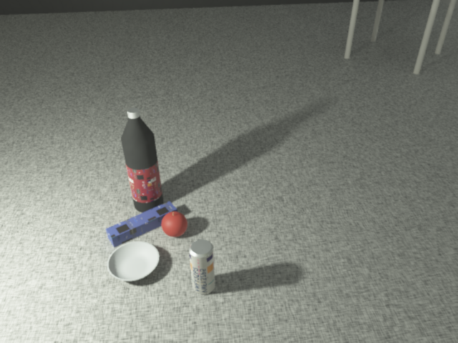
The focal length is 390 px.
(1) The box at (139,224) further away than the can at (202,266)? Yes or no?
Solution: yes
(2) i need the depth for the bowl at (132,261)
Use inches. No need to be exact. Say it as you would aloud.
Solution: thirty-nine inches
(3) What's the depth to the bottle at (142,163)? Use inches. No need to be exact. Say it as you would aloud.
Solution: forty-one inches
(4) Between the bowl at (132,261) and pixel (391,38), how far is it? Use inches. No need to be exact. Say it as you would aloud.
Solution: eighty-eight inches
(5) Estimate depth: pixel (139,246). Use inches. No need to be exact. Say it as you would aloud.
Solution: thirty-nine inches
